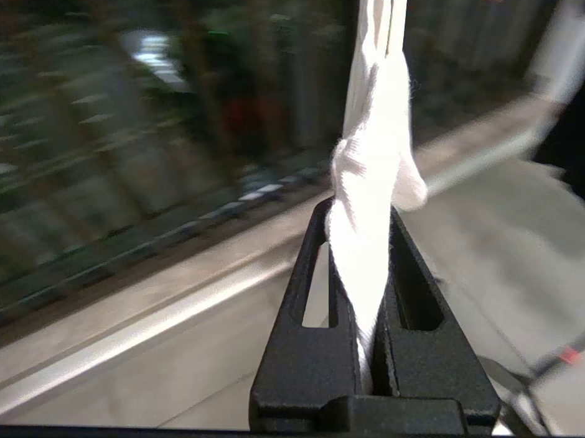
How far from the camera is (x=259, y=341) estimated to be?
128.5 cm

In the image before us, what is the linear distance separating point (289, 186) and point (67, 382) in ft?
2.892

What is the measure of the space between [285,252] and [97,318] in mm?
554

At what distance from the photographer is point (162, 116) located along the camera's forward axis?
87.4 centimetres

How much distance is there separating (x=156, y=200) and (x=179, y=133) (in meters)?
0.207

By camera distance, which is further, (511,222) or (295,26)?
(511,222)

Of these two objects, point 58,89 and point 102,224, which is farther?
point 102,224

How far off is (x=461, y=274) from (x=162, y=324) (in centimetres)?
102.3

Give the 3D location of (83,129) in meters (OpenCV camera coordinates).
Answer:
(-0.403, -0.174, 0.807)

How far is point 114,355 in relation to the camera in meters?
1.249

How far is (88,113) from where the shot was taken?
2.581ft

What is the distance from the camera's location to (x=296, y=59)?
93.2 centimetres

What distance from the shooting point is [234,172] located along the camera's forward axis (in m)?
1.094

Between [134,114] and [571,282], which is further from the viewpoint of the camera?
[571,282]

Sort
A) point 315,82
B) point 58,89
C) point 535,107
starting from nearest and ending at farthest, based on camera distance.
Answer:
point 58,89 → point 315,82 → point 535,107

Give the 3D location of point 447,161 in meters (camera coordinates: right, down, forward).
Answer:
(0.528, -0.195, 1.340)

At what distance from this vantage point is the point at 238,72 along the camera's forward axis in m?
0.886

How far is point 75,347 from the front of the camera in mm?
1105

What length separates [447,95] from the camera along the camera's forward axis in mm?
1265

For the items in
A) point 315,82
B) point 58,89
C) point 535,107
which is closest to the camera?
point 58,89

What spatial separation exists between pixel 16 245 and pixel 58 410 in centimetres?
59.7

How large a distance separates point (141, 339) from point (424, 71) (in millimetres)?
1169

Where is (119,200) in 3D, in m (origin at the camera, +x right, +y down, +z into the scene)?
(-0.410, -0.043, 0.989)
